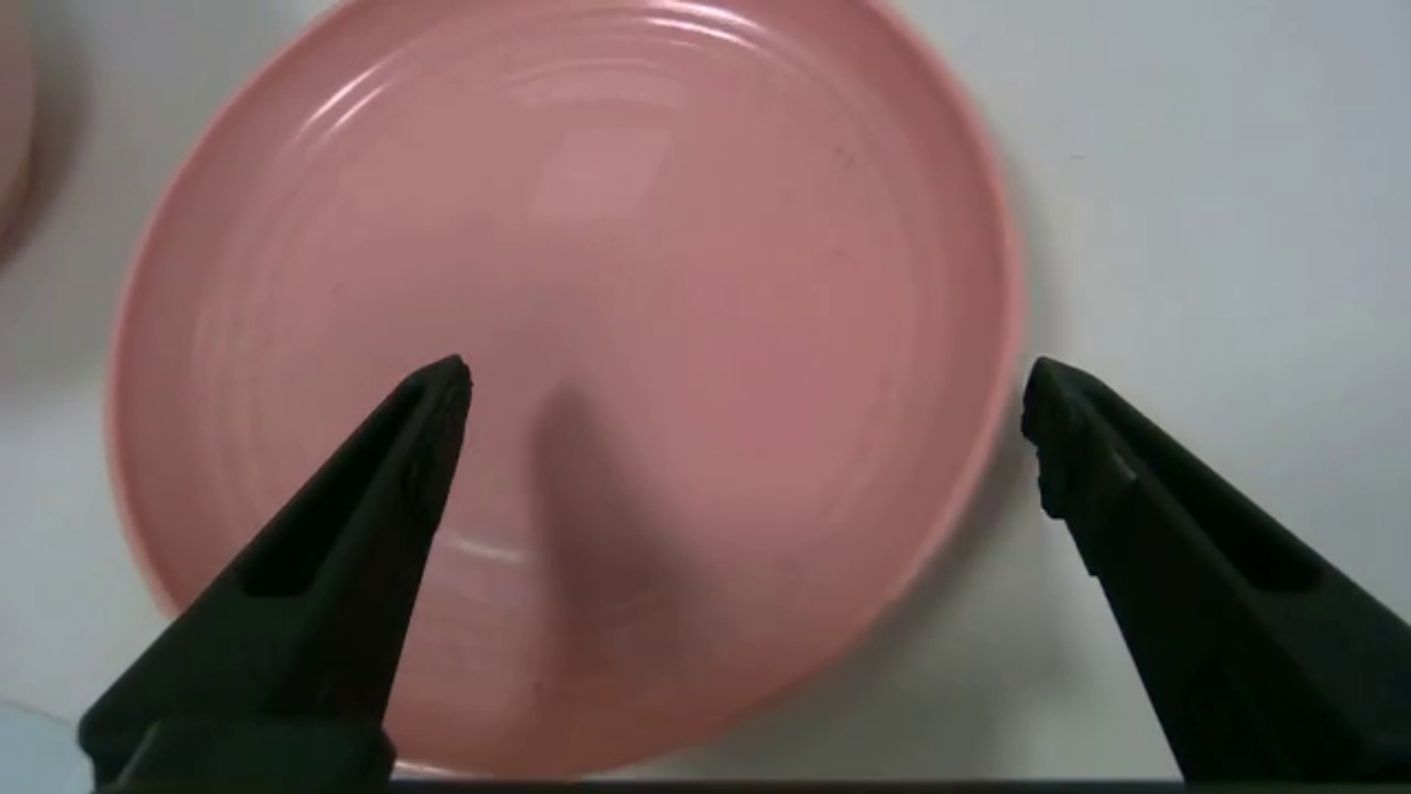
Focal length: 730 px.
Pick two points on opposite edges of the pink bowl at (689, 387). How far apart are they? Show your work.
Real size ≈ 17.3 cm
Edge pixels: (111, 387), (1008, 387)
Apparent size = 1008 - 111 = 897 px
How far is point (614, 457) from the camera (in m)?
0.144
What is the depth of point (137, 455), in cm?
14.4
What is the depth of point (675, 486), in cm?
14.1
